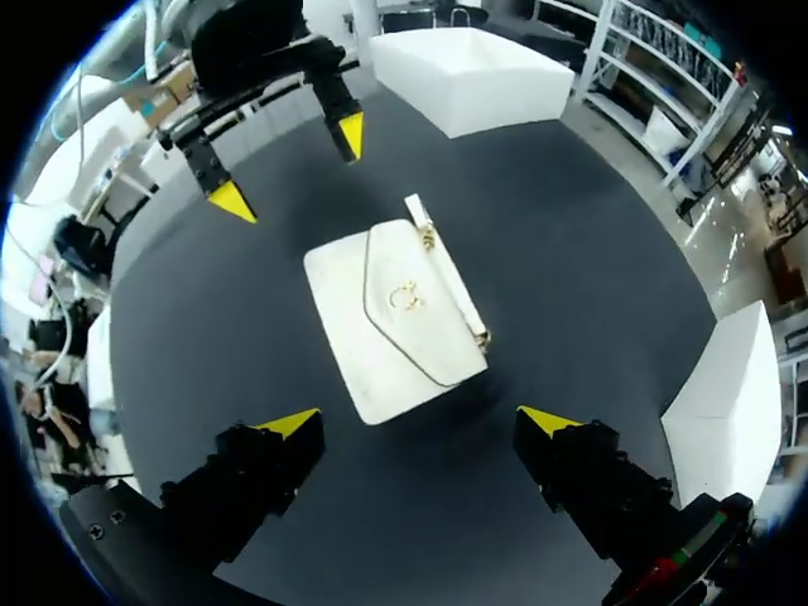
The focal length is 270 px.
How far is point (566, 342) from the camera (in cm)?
29.8
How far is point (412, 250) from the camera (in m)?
0.28
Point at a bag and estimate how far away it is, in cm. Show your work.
Pixel: (398, 317)
Edge pixels: (330, 344), (448, 290)
Size in pixels = √((448 − 330)² + (344 − 290)²) = 130 px
True size ≈ 13.0 cm
Distance = focal length × true size / size in pixels = 270 × 13.0 / 130 = 27.0 cm
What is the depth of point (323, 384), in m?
0.30
